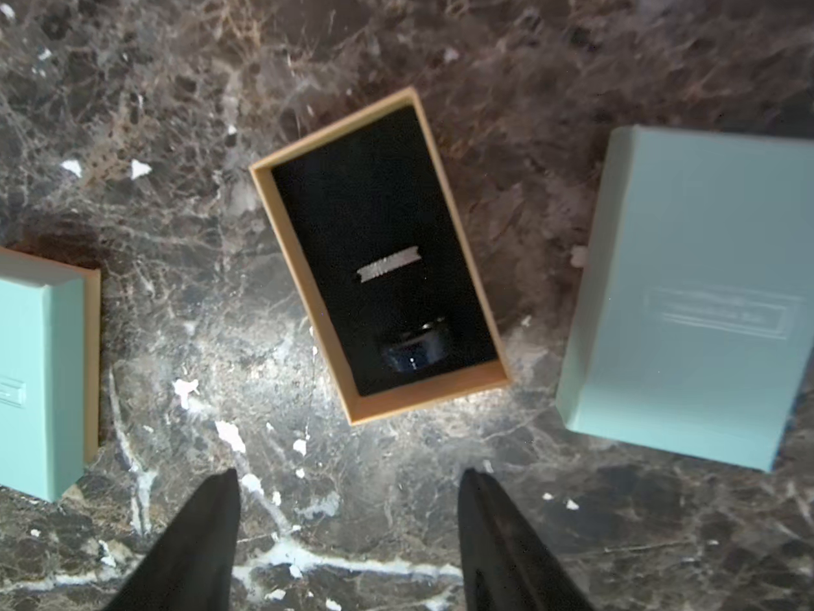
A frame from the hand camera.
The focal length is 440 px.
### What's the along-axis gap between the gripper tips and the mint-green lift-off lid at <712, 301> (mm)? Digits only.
32

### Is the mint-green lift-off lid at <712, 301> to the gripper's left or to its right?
right

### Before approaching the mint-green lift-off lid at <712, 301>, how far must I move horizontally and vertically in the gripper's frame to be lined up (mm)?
93 to the right, 27 up

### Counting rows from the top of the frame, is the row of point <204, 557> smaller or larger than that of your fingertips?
larger

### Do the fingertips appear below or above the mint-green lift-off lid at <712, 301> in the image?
below

